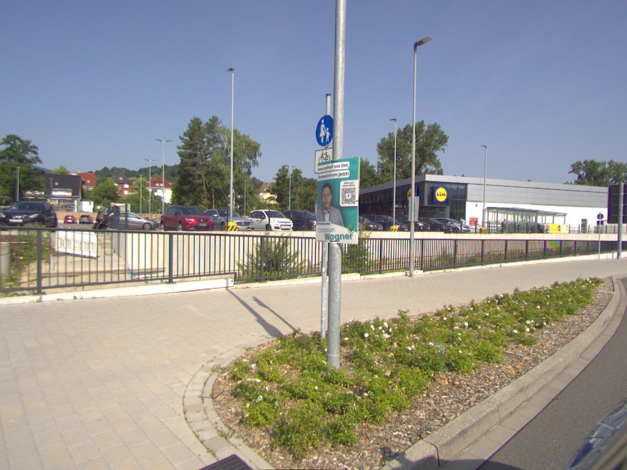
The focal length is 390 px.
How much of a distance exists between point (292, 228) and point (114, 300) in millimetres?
18850

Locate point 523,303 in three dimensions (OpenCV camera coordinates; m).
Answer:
(4.31, 1.36, 8.24)

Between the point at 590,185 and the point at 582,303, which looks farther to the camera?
the point at 590,185

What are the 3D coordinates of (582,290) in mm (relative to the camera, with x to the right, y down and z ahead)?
(6951, 1384, 10396)

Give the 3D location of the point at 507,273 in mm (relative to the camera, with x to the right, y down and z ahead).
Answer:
(7720, 1469, 15926)

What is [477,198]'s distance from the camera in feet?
170

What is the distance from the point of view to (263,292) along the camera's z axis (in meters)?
9.01

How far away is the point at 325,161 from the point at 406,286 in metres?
7.87

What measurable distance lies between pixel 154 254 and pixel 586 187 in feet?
209

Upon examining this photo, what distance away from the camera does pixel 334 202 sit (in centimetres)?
407

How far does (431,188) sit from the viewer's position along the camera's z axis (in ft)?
163

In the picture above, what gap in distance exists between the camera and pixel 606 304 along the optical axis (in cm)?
885

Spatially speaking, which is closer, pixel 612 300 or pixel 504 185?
pixel 612 300

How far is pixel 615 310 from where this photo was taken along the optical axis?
323 inches

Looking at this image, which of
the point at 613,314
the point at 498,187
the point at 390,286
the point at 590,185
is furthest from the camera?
the point at 590,185

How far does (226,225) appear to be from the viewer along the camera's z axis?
1920 cm

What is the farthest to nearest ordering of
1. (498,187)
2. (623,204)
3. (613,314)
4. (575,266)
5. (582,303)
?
(498,187) > (623,204) > (575,266) > (582,303) > (613,314)

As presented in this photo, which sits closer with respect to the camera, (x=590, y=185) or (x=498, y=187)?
(x=498, y=187)

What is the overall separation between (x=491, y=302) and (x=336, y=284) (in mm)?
3957

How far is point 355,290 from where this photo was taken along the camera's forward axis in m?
10.2

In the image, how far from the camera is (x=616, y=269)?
19761 mm

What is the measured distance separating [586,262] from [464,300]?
18212 mm

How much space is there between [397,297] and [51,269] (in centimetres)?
1266
